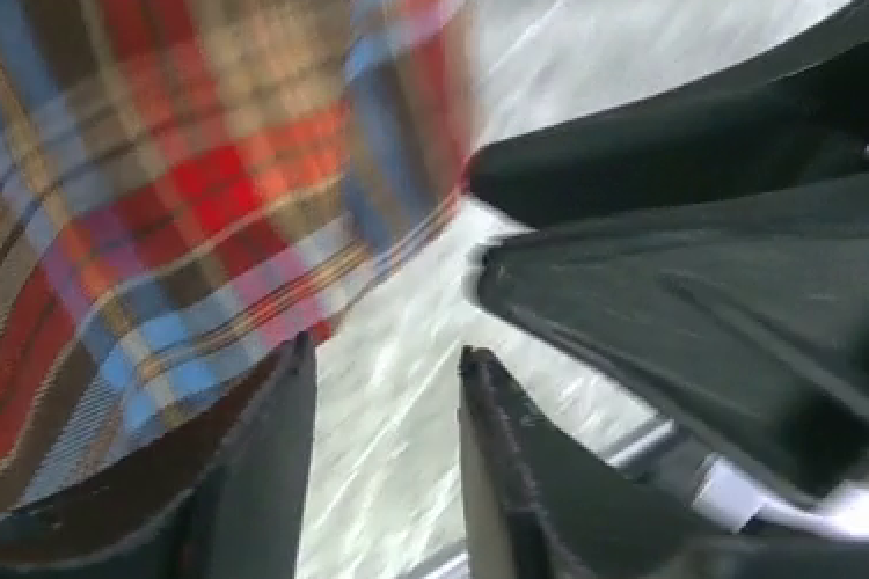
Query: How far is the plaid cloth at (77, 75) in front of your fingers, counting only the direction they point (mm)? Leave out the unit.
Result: 65
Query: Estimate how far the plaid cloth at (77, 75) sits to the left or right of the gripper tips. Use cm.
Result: left 6.6
